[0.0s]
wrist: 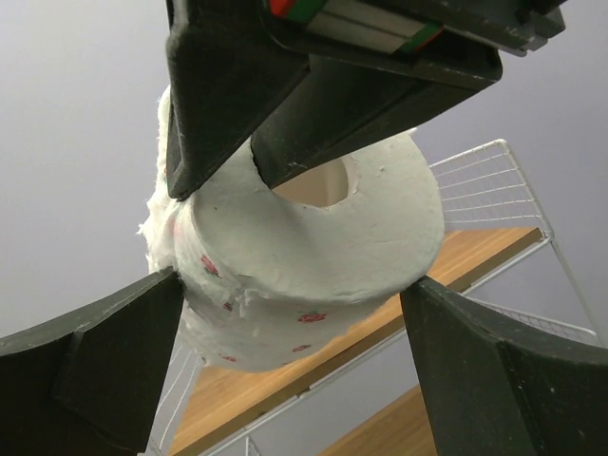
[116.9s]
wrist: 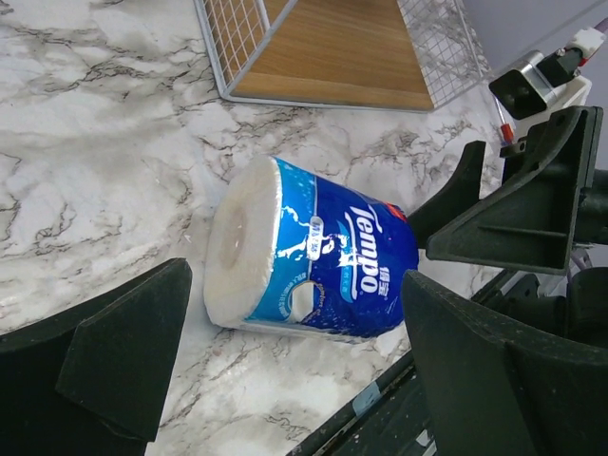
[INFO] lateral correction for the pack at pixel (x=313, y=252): right: 1 cm
